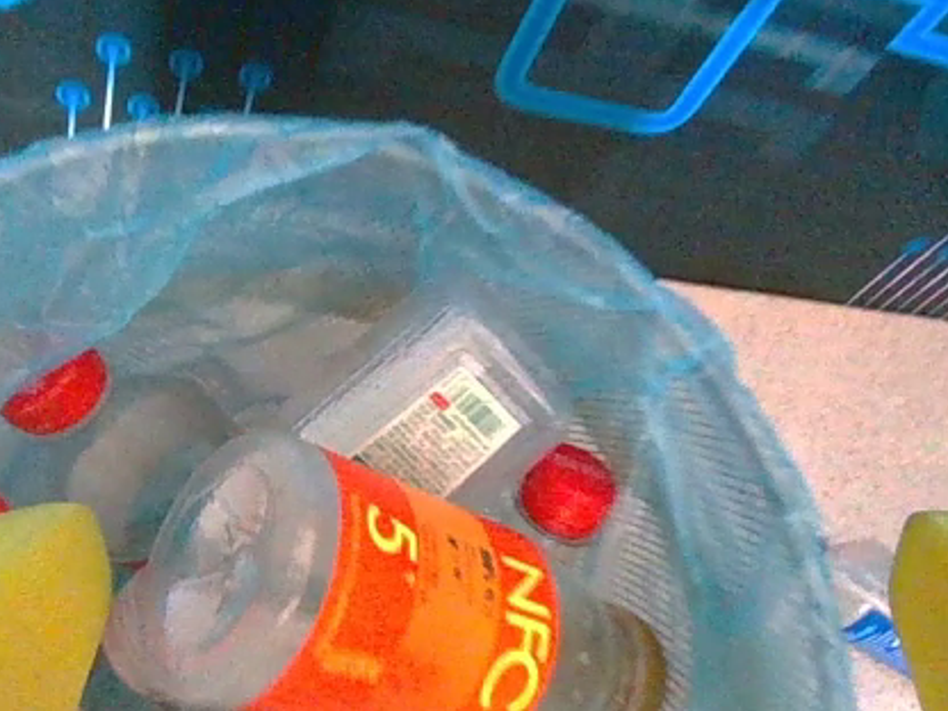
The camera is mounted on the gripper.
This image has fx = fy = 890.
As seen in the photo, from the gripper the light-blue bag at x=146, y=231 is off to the left.
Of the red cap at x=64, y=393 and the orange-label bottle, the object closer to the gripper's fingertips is the orange-label bottle.
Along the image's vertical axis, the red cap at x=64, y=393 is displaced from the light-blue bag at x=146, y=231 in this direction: down.
